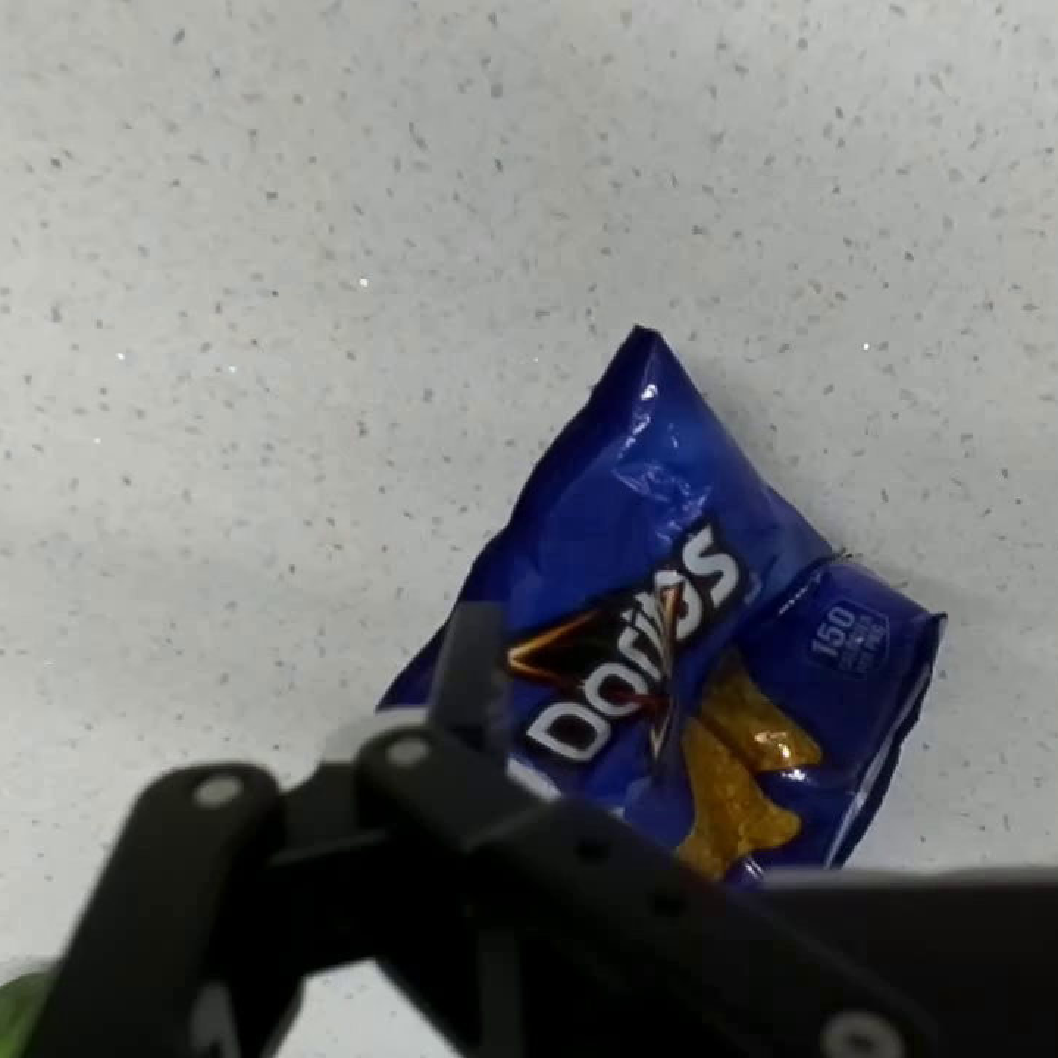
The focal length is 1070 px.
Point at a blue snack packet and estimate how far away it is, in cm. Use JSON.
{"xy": [719, 659], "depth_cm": 24.4}
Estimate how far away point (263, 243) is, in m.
0.265
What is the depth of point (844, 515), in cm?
29.5
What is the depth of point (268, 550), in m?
0.297
